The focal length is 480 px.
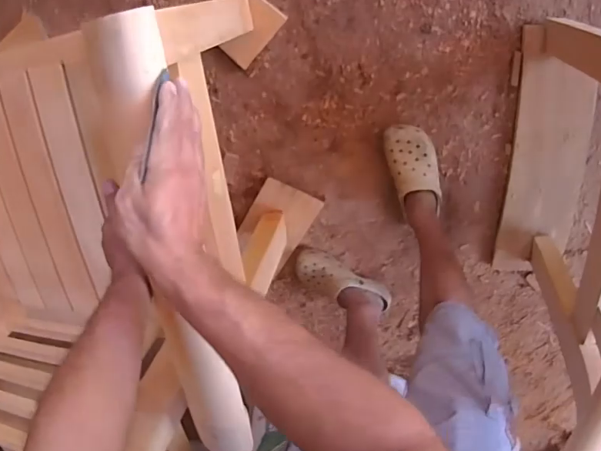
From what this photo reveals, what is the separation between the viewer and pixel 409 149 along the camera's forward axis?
1039mm

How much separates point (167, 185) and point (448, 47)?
0.809 meters

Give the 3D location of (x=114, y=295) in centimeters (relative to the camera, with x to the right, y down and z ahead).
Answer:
(-19.5, 7.8, 47.4)

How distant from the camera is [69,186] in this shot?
2.528 ft

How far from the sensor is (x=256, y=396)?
1.238 feet

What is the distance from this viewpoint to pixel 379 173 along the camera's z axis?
3.672ft

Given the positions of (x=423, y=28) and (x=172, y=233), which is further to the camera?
(x=423, y=28)

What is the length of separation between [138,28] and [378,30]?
2.315ft

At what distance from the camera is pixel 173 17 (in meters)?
0.606

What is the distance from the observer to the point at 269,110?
108.7cm

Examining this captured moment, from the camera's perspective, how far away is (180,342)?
1.797ft

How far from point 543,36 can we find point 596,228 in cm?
44.5

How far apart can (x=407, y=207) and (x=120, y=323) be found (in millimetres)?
773

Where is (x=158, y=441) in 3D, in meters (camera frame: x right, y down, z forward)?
(-0.189, 0.317, 0.613)

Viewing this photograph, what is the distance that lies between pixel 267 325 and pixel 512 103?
871mm

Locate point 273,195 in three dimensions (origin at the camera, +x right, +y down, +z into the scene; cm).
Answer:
(-6.7, -7.4, 115.8)

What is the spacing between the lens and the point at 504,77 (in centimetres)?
96.1

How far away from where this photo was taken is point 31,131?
72.9 cm

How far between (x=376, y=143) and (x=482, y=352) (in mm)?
558
